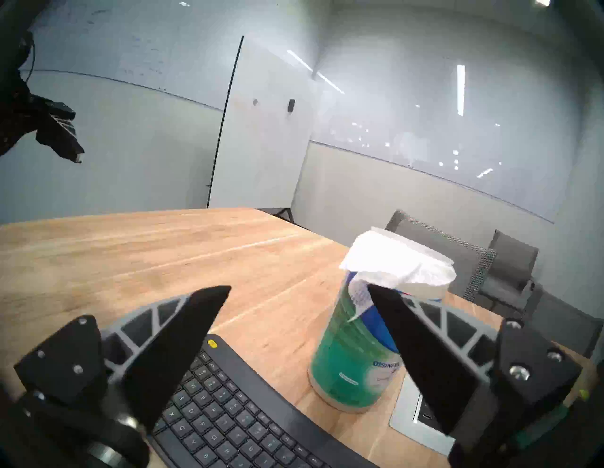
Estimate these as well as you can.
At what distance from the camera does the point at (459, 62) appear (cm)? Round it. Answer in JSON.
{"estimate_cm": 187}

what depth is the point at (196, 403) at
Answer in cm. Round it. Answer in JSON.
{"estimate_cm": 21}

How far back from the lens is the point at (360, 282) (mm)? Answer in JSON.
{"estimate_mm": 195}

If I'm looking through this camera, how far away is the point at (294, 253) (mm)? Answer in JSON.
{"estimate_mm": 681}

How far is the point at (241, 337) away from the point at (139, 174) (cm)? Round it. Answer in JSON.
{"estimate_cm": 180}

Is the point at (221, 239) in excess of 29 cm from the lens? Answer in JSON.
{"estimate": true}

